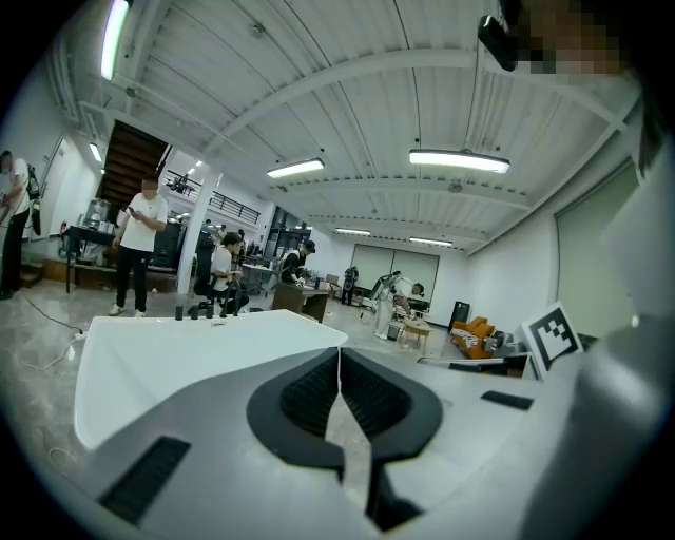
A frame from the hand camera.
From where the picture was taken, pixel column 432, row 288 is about 4.69 m away.
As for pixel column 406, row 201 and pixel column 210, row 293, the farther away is pixel column 406, row 201.
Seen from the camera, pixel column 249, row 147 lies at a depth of 2.28 m.
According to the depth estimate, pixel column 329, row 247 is 5.50 m from the camera.
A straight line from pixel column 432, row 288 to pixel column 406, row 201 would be 3.03 m long.
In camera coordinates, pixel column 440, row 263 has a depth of 4.67 m.
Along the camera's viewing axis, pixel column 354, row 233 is 5.11 m out.
